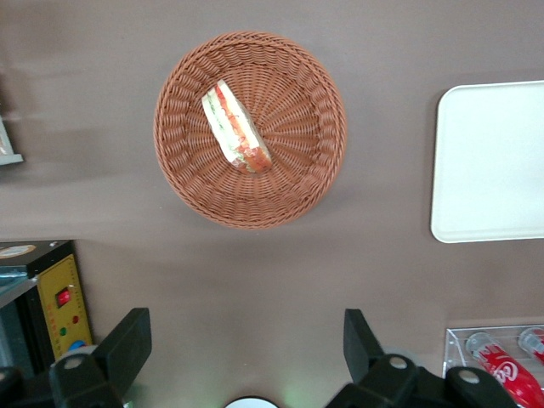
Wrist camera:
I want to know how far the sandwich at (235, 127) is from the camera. That's 44.8 centimeters.
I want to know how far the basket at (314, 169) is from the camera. That's 53.7 centimeters.
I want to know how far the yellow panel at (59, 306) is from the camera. That's 54.6 centimeters.
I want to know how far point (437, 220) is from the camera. That's 58.1 centimeters.
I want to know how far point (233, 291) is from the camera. That's 62.2 centimeters.
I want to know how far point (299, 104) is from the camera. That's 52.4 centimeters.
